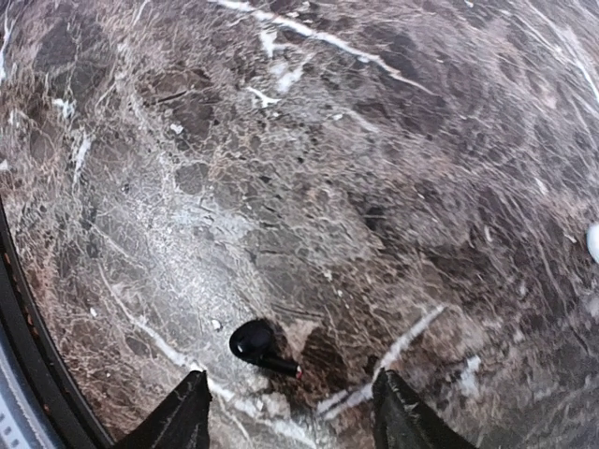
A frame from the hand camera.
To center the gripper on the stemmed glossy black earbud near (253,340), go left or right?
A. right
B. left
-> B
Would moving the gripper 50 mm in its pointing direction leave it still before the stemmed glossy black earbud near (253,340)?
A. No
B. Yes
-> A
